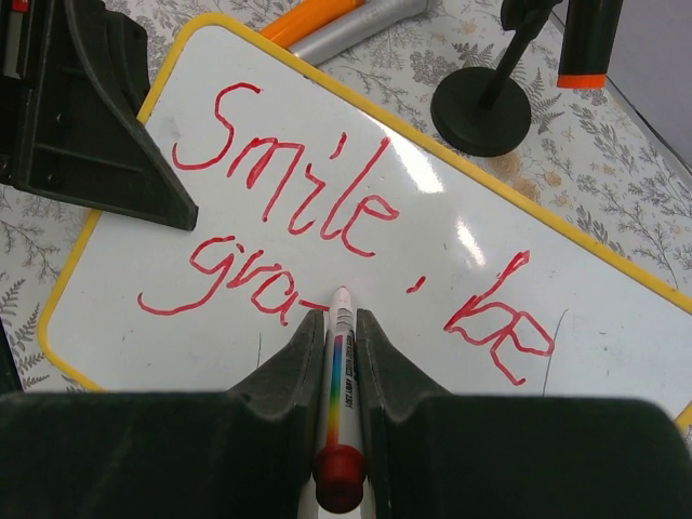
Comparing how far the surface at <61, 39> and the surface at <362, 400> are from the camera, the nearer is the surface at <362, 400>.
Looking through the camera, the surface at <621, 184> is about 47.7 centimetres away.
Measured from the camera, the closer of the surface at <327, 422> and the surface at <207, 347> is the surface at <327, 422>.
